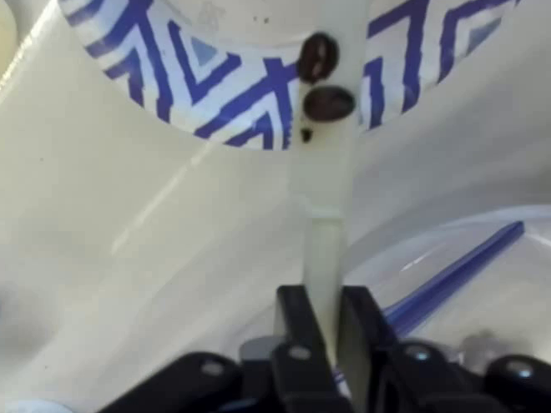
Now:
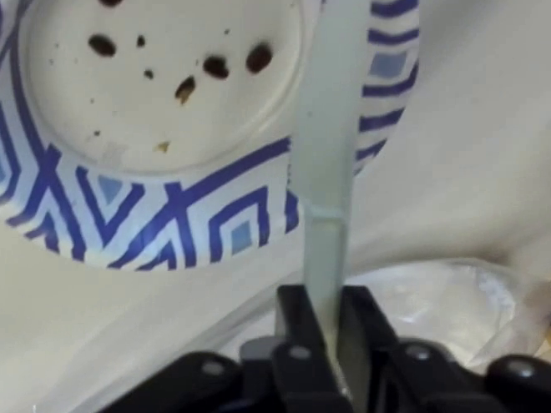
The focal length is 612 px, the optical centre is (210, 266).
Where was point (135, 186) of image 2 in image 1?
[231, 56]
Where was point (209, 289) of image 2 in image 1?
[302, 227]
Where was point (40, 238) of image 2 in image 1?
[124, 77]
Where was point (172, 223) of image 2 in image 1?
[270, 95]
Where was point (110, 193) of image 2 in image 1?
[203, 57]
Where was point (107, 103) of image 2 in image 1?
out of view
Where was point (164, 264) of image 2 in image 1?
[258, 138]
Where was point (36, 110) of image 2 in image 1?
out of view
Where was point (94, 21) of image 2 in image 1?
out of view
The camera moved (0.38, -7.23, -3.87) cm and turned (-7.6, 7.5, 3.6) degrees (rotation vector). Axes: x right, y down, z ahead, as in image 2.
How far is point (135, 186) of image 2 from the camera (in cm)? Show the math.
Match in image 1: (231, 56)
Lens distortion: small
Without the rotation = (231, 56) rotated by (7.6, -7.5, -3.6) degrees = (133, -40)
Shift in y = -40 - 186 = -226 px
Pixels from centre = -40 - 266 = -306 px
Depth = (focal length · move down - pixels from centre · move ahead) / shift = (612 · (-7.23) - (-306) · (-3.87)) / (-226) = (-4424.76 - 1184.22) / (-226) = -5608.98 / (-226) = 24.8 cm
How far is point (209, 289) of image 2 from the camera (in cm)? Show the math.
Match in image 1: (302, 227)
Lens distortion: small
Without the rotation = (302, 227) rotated by (7.6, -7.5, -3.6) degrees = (217, 142)
Shift in y = 142 - 289 = -147 px
Pixels from centre = 142 - 266 = -124 px
Depth = (focal length · move down - pixels from centre · move ahead) / shift = (612 · (-7.23) - (-124) · (-3.87)) / (-147) = (-4424.76 - 479.88) / (-147) = -4904.64 / (-147) = 33.4 cm
